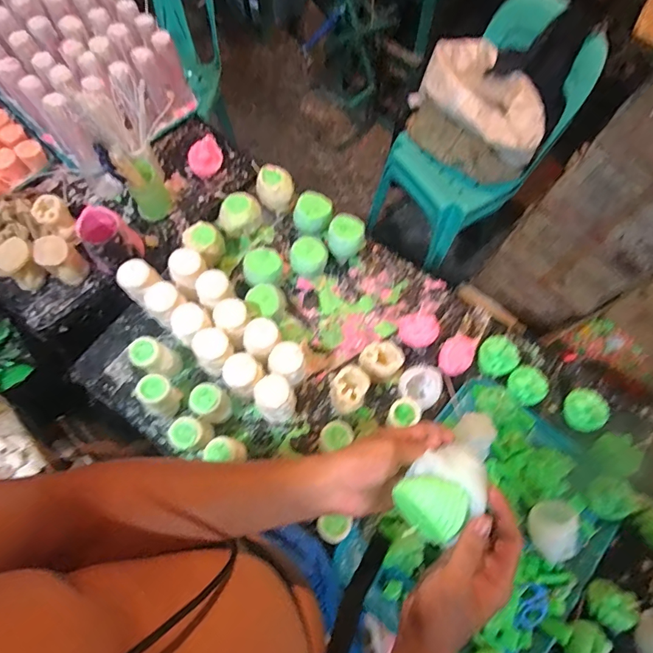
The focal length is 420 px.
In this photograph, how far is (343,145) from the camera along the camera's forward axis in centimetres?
193.4

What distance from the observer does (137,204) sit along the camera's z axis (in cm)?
94.2

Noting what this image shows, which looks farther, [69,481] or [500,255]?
[500,255]

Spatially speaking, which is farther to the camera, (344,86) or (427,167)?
(344,86)

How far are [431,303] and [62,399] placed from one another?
0.977 m

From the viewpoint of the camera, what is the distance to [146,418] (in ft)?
2.533

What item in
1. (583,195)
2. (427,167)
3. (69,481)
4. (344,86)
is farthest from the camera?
(344,86)

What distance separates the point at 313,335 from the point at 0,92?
3.006 feet

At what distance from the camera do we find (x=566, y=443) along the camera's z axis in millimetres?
773

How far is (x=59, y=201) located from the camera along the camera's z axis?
2.832 feet

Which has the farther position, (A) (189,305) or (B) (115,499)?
(A) (189,305)

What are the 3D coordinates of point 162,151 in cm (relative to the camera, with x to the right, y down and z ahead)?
(-37.3, -39.8, 100.7)

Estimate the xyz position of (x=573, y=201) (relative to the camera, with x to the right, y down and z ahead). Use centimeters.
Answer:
(67.3, -33.8, 114.1)

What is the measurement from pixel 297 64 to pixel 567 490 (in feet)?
6.912

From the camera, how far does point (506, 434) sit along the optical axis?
0.750 m

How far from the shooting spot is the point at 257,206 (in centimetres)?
86.6

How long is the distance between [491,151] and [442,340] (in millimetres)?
732

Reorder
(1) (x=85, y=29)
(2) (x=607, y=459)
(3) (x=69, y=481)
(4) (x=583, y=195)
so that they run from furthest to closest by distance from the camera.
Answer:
1. (4) (x=583, y=195)
2. (1) (x=85, y=29)
3. (2) (x=607, y=459)
4. (3) (x=69, y=481)

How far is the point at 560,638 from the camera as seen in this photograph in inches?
24.26

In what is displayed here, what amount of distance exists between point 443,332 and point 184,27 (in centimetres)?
141.0

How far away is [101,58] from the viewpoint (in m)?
0.928

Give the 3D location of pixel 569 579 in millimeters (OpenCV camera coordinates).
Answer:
(394, 411, 655)

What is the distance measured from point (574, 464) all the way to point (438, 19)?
5.051 ft
